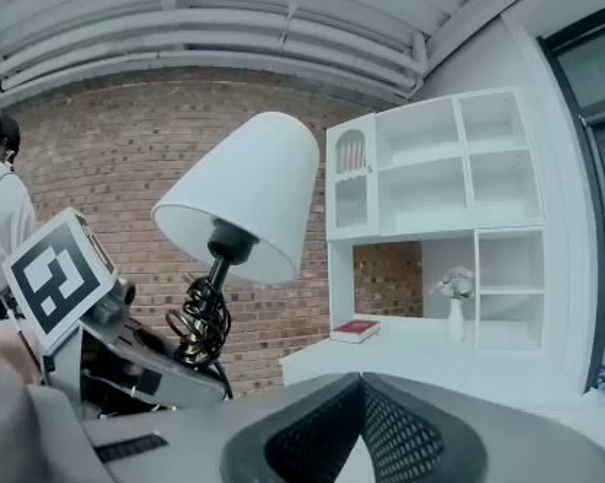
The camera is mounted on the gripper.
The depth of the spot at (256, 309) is 1.24 m.
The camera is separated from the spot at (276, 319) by 1.25 m.
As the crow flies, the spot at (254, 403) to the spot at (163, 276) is 1.32 m.
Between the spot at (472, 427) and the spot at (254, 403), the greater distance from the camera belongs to the spot at (254, 403).
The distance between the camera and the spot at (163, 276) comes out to 1.16 m.
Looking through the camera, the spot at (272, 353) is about 1.22 m away.
